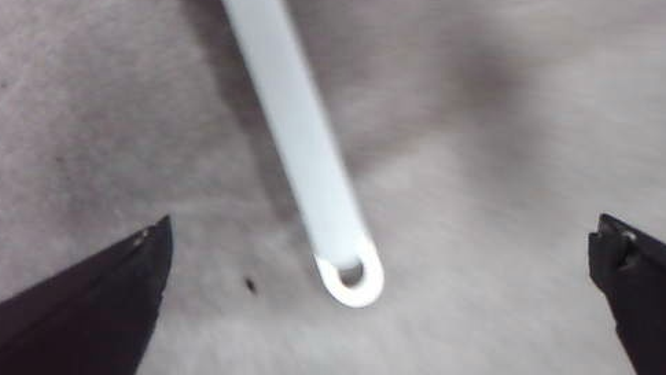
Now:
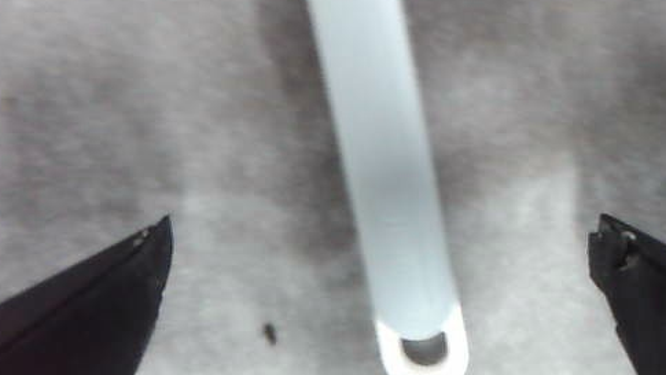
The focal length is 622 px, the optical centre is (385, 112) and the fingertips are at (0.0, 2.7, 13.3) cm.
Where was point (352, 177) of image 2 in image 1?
[290, 172]
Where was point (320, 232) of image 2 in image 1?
[274, 214]
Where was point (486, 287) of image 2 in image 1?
[388, 232]
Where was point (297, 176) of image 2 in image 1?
[255, 179]
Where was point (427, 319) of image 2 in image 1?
[348, 250]
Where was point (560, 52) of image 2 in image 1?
[408, 78]
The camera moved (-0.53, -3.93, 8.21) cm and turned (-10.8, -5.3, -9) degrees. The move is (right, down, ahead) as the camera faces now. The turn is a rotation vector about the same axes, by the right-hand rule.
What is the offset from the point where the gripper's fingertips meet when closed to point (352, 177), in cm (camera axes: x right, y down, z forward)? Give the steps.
Same point in image 1: (290, 172)
Lens distortion: small
Corrected for the turn = (290, 172) rotated by (10.8, 5.3, 9) degrees = (349, 44)
Parallax in y = 44 − 177 = -133 px
Pixels from centre = 44 − 112 = -68 px
Depth = (focal length × move down − pixels from centre × move ahead) / parallax = (622 × (-3.93) − (-68) × 8.21) / (-133) = (-2444.46 − (-558.28)) / (-133) = -1886.18 / (-133) = 14.2 cm
Right of the camera = (x − centre x) × depth / focal length = (352 − 385) × 14.2 / 622 = -0.8 cm
Down from the camera = (y − centre y) × depth / focal length = (177 − 112) × 14.2 / 622 = 1.5 cm
From the fingertips = (right, down, depth) − fingertips = (-0.8, 1.5, 14.2) − (0.0, 2.7, 13.3) = (-0.8, -1.2, 0.9) cm
Between the fingers? maybe
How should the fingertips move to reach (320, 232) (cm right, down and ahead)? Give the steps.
Same point in image 1: (274, 214)
Lens distortion: small
Corrected for the turn = (274, 214) rotated by (10.8, 5.3, 9) degrees = (328, 82)
Parallax in y = 82 − 232 = -150 px
Pixels from centre = 82 − 112 = -30 px
Depth = (focal length × move down − pixels from centre × move ahead) / parallax = (622 × (-3.93) − (-30) × 8.21) / (-150) = (-2444.46 − (-246.3)) / (-150) = -2198.16 / (-150) = 14.7 cm
Right of the camera = (x − centre x) × depth / focal length = (320 − 385) × 14.7 / 622 = -1.5 cm
Down from the camera = (y − centre y) × depth / focal length = (232 − 112) × 14.7 / 622 = 2.8 cm
From the fingertips = (right, down, depth) − fingertips = (-1.5, 2.8, 14.7) − (0.0, 2.7, 13.3) = (-1.5, 0.1, 1.4) cm
Between the fingers? maybe
